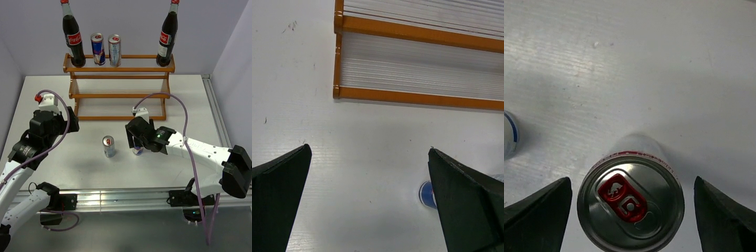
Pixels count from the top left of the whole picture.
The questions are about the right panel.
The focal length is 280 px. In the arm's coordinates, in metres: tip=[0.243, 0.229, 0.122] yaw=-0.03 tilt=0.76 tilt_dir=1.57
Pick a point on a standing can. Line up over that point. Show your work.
Standing can: at (630, 202)
Going straight down, the gripper lands at: (631, 185)
Offset right in the image ≈ 0.001 m
Offset up in the image ≈ -0.004 m
Image right, in the arm's axes = (cos(yaw), sin(yaw)) = (cos(-0.03), sin(-0.03)) = (1.000, -0.030)
Image up, in the arm's axes = (-sin(yaw), cos(yaw)) = (0.030, 1.000)
Move = offset right * image right + offset up * image up = 0.001 * (1.000, -0.030) + (-0.004) * (0.030, 1.000) = (0.001, -0.004) m
New position = tip + move = (0.243, 0.229) + (0.001, -0.004) = (0.244, 0.225) m
Distance to move = sqrt(0.001^2 + (-0.004)^2) = 0.004 m
Lined up to begin with (within 0.02 m)? 0.004 < 0.02, so yes
